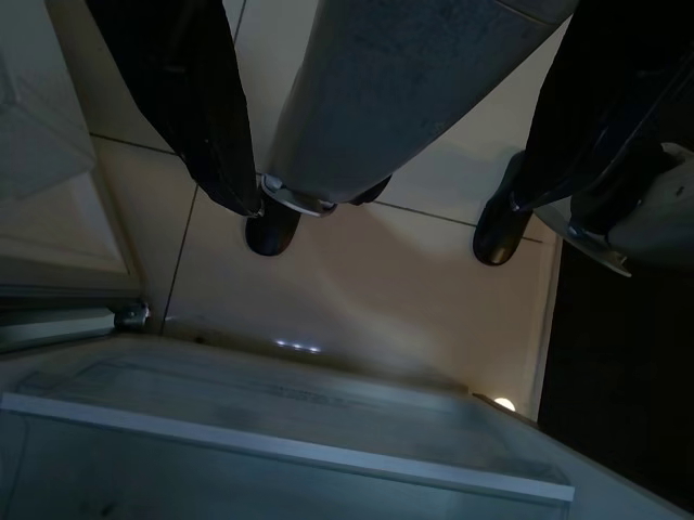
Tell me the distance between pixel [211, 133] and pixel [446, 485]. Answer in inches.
about 13.3 inches
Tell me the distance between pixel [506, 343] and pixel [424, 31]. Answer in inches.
about 23.8 inches
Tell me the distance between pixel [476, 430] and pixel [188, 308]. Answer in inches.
about 16.0 inches
